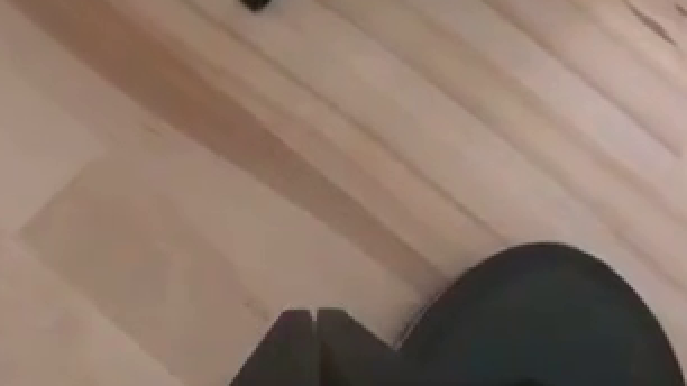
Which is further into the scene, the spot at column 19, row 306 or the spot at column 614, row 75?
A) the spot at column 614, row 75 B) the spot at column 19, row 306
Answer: A
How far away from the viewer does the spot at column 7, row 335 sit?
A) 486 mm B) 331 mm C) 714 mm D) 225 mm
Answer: D
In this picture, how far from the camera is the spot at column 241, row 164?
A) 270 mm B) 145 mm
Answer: A
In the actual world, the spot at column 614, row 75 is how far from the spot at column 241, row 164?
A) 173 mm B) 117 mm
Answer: A
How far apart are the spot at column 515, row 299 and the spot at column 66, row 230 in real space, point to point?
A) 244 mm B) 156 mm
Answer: B
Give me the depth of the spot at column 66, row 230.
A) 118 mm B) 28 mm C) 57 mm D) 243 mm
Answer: D
